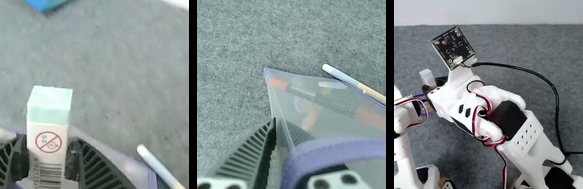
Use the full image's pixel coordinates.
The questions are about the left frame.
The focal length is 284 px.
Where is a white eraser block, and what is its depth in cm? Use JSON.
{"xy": [47, 165], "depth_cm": 13.0}
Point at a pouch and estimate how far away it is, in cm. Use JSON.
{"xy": [139, 174], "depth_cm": 35.3}
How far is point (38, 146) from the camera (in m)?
0.125
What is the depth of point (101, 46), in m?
0.499
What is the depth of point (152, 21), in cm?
51.4
